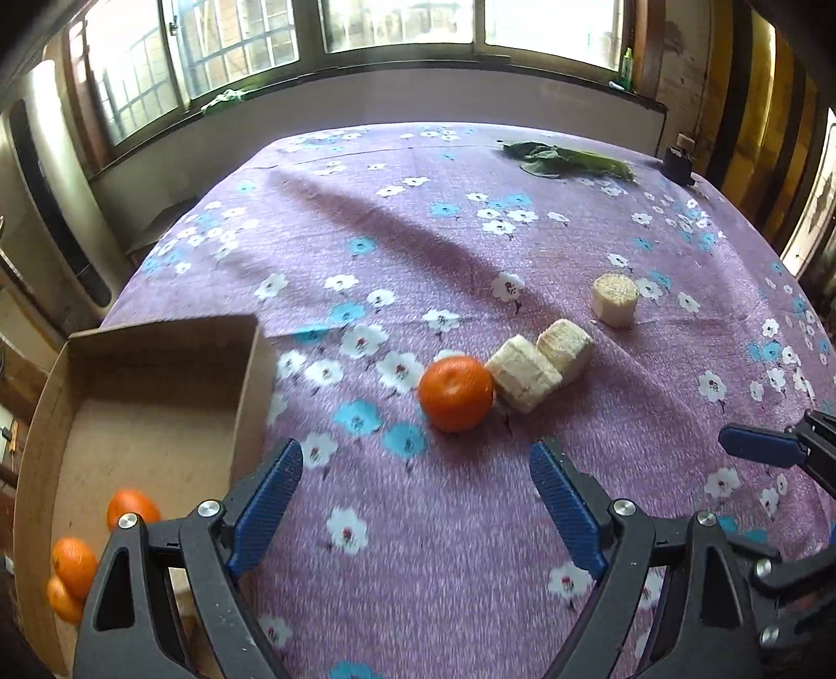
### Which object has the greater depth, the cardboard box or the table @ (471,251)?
The table

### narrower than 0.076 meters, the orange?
Yes

